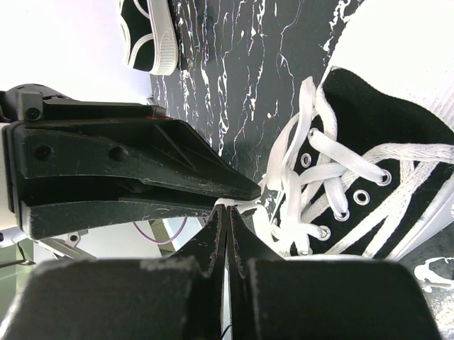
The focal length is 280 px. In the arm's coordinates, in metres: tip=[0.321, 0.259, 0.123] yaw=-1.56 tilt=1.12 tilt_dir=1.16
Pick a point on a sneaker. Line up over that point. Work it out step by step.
Sneaker: pixel (362, 177)
Where the gripper would land: (284, 190)
Error right in the image ~ 0.029 m
Error up in the image ~ 0.016 m
Image right, in the arm's axes = (cos(yaw), sin(yaw)) = (cos(-1.56), sin(-1.56)) = (0.011, -1.000)
Image up, in the arm's axes = (-sin(yaw), cos(yaw)) = (1.000, 0.011)
Move = error right * image right + error up * image up = 0.029 * (0.011, -1.000) + 0.016 * (1.000, 0.011) = (0.016, -0.029) m
New position = tip + move = (0.321, 0.259) + (0.016, -0.029) = (0.337, 0.230) m
Length of the move = sqrt(0.016**2 + (-0.029)**2) = 0.033 m
Lined up to begin with (within 0.02 m)? 0.033 >= 0.02, so no
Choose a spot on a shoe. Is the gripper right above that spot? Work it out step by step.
Shoe: pixel (145, 19)
Where the gripper would land: (284, 190)
Error right in the image ~ -0.382 m
Error up in the image ~ 0.097 m
Image right, in the arm's axes = (cos(yaw), sin(yaw)) = (cos(-1.56), sin(-1.56)) = (0.011, -1.000)
Image up, in the arm's axes = (-sin(yaw), cos(yaw)) = (1.000, 0.011)
Move = error right * image right + error up * image up = -0.382 * (0.011, -1.000) + 0.097 * (1.000, 0.011) = (0.093, 0.383) m
New position = tip + move = (0.321, 0.259) + (0.093, 0.383) = (0.414, 0.642) m
Length of the move = sqrt(0.093**2 + 0.383**2) = 0.394 m
Lined up (within 0.02 m)? 0.394 >= 0.02, so no
